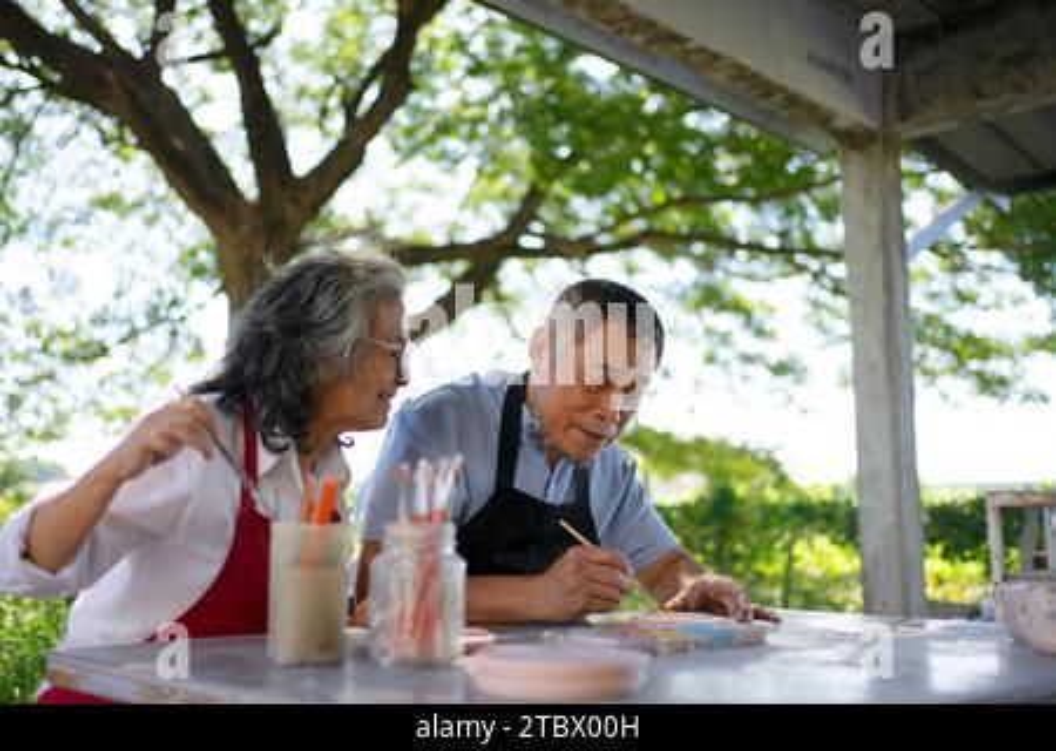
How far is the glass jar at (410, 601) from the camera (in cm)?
145.6
